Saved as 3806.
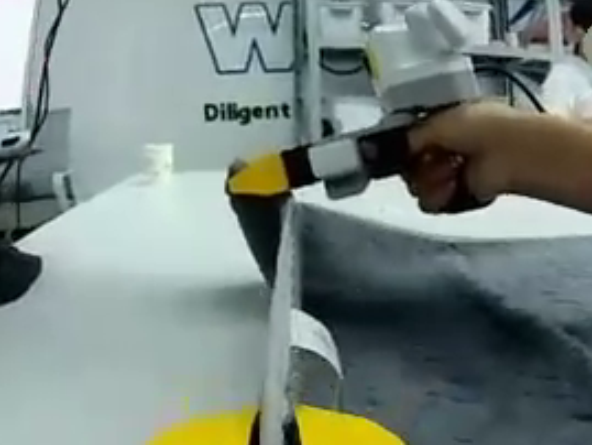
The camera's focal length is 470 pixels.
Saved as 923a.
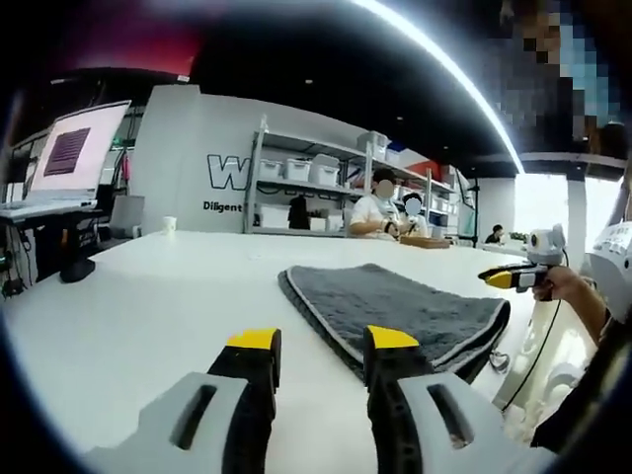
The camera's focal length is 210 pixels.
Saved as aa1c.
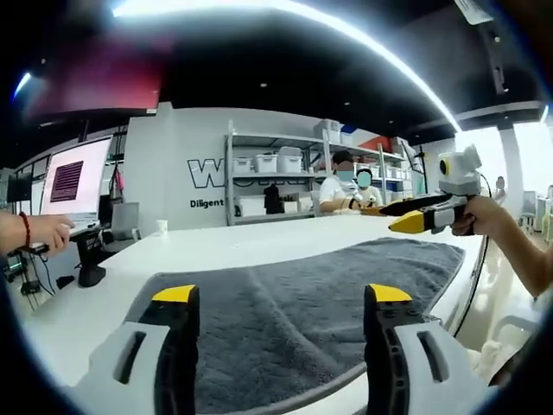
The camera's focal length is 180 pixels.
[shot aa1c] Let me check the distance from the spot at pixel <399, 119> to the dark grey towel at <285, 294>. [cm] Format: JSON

{"answer_cm": 476.4}

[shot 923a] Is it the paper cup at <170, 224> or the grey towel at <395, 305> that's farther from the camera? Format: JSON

{"answer": "paper cup"}

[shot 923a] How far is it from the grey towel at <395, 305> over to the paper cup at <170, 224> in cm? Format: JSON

{"answer_cm": 92.3}

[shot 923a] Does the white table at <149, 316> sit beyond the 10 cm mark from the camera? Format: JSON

{"answer": true}

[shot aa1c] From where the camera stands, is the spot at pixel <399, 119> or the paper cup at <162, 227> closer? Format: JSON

{"answer": "paper cup at <162, 227>"}

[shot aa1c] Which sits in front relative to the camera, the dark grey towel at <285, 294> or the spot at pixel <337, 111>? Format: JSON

{"answer": "dark grey towel at <285, 294>"}

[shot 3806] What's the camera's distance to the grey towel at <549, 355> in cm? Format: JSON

{"answer_cm": 22.3}

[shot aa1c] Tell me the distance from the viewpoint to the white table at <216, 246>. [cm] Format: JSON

{"answer_cm": 62.4}

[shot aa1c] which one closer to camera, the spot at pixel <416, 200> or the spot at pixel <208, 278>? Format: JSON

{"answer": "spot at pixel <416, 200>"}

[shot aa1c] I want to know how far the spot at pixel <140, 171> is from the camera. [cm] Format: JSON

{"answer_cm": 206.4}

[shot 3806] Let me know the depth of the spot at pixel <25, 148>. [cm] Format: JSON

{"answer_cm": 37.2}

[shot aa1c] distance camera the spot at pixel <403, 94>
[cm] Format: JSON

{"answer_cm": 245.2}

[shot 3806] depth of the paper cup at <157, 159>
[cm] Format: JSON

{"answer_cm": 95.9}

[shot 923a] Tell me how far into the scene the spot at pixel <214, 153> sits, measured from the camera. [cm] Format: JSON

{"answer_cm": 238.5}

